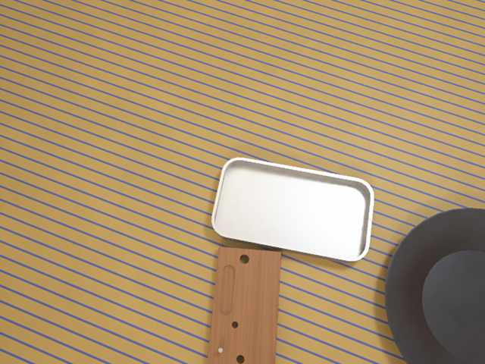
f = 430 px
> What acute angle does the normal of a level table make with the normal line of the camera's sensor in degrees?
18°
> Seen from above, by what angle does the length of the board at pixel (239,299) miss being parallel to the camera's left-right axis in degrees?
85°
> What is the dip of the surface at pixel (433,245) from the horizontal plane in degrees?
20°
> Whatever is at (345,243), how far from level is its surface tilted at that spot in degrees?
0°
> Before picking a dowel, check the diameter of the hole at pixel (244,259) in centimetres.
1 cm
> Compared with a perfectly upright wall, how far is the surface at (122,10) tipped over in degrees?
90°
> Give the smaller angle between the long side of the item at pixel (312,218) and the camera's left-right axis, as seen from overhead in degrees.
11°
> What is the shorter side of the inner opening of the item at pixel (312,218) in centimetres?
9 cm
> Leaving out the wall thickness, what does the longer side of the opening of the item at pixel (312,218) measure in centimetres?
16 cm
